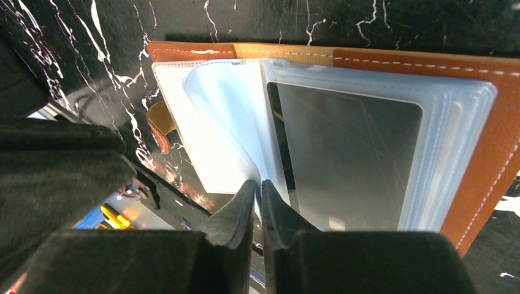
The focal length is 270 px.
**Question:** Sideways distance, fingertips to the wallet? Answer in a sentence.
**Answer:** For the fingers to line up with the wallet, the hand should shift 4.0 cm right.

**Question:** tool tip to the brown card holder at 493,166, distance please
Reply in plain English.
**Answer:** Distance from the fingertips to the brown card holder at 493,166: 10.1 cm.

